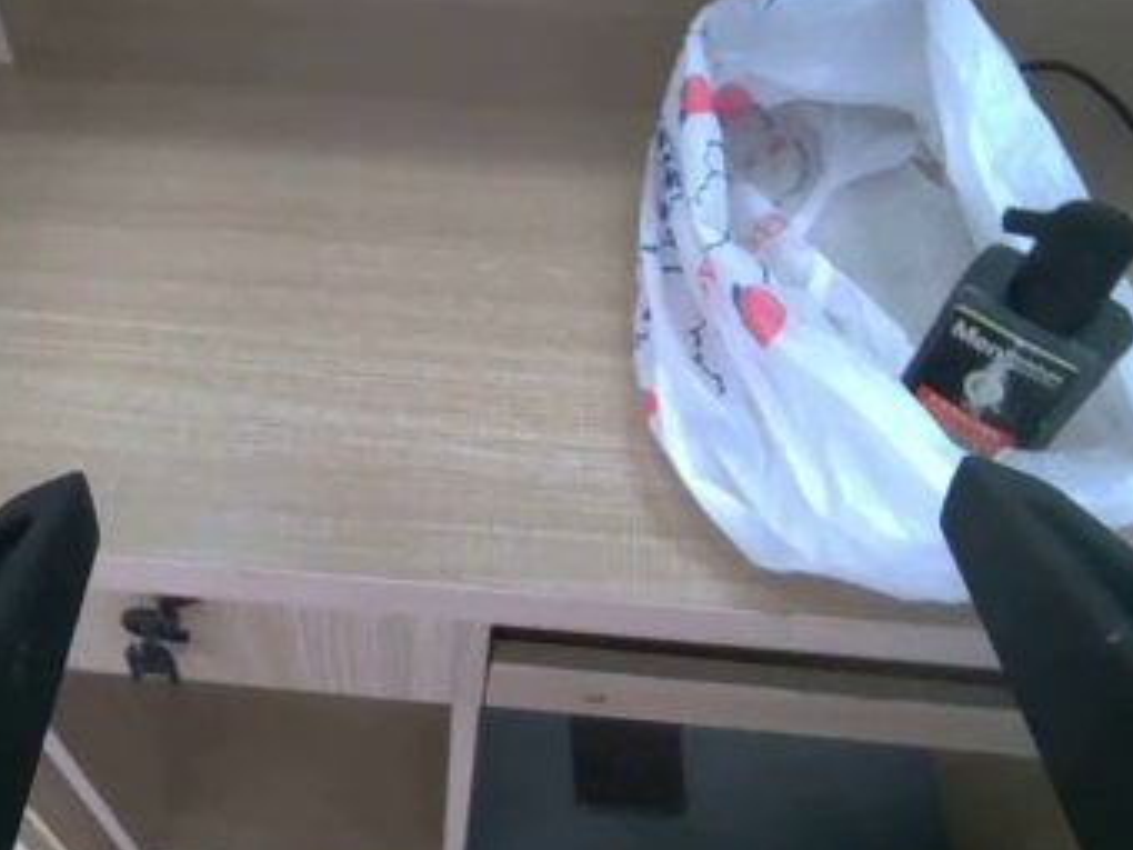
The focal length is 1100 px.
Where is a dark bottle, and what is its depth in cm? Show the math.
Position in the image: (1024, 345)
Edge pixels: (968, 274), (1107, 371)
Size in the image = √((1107 - 968)² + (371 - 274)²) = 169 px
Real size ≈ 6.0 cm
Distance = focal length × real size / size in the image = 1100 × 6.0 / 169 = 39.1 cm
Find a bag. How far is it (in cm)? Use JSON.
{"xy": [854, 145], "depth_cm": 57.5}
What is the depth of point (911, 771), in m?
1.156
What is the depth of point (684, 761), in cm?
115.3
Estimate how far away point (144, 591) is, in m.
0.462
